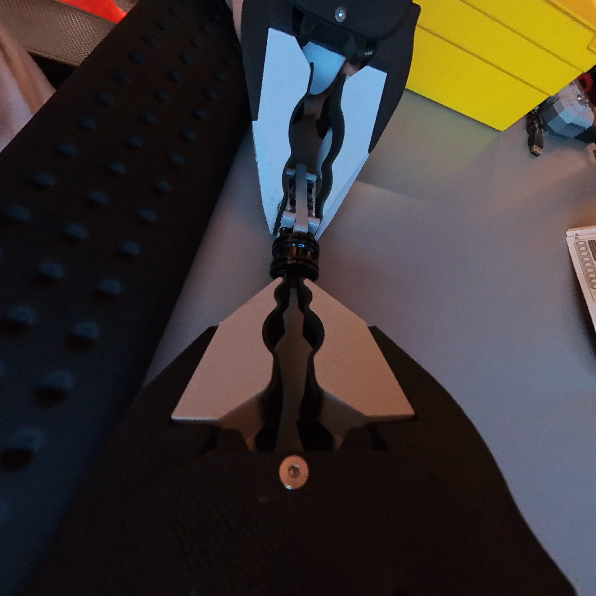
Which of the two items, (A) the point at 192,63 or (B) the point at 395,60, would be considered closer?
(B) the point at 395,60

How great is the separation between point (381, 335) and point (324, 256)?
0.340ft

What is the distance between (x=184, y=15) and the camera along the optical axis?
0.19 m

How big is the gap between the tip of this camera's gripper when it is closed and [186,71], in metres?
0.16

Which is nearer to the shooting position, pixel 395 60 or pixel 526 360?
pixel 395 60

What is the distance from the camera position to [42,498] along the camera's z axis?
9.0 cm

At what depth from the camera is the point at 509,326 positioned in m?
0.22

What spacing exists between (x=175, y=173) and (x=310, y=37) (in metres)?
0.11

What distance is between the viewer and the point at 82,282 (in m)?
0.12

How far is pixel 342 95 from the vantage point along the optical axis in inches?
5.61

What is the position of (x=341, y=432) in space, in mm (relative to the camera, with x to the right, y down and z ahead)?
(12, 38, 71)

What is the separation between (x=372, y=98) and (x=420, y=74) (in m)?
0.20

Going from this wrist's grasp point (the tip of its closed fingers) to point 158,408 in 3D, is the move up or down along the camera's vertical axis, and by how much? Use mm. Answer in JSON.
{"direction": "down", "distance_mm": 42}

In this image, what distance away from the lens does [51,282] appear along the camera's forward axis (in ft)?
0.36

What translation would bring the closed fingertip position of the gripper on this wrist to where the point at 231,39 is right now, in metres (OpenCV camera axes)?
(-0.051, -0.190, 0.044)

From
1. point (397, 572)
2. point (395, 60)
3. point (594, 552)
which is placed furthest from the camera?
point (594, 552)

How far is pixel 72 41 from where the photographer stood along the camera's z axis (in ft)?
0.92

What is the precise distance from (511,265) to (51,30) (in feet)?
1.80

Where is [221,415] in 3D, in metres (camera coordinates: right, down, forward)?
(-0.020, 0.030, 0.064)

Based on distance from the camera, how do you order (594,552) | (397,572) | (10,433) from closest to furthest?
(397,572) < (10,433) < (594,552)

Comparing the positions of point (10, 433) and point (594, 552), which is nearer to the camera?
point (10, 433)

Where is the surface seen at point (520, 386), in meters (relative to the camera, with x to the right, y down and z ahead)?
(0.178, 0.071, 0.200)

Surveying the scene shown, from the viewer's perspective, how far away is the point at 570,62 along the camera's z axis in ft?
0.82

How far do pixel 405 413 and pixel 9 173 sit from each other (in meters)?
0.20

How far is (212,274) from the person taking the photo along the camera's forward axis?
155 millimetres

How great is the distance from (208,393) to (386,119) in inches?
6.94

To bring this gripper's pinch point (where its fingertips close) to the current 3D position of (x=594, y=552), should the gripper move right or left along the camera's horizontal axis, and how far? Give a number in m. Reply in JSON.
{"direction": "right", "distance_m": 0.205}
